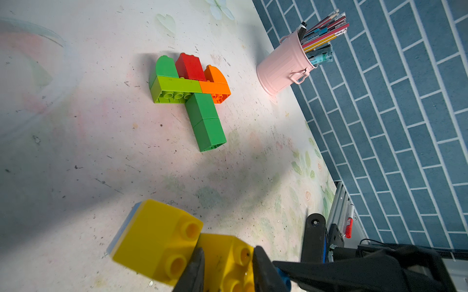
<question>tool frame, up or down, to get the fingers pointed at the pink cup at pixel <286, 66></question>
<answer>up</answer>
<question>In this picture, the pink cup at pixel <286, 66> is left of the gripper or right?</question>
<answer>right</answer>
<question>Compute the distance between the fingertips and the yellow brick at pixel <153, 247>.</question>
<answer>42 millimetres</answer>
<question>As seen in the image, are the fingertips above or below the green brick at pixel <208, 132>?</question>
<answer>below</answer>
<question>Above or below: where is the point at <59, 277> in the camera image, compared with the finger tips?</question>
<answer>below</answer>
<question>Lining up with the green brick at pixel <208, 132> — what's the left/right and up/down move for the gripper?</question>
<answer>29 millimetres to the left, then 9 millimetres up</answer>
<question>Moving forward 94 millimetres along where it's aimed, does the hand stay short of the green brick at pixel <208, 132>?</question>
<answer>yes</answer>
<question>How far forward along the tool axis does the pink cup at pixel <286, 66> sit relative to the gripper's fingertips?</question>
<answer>371 millimetres</answer>
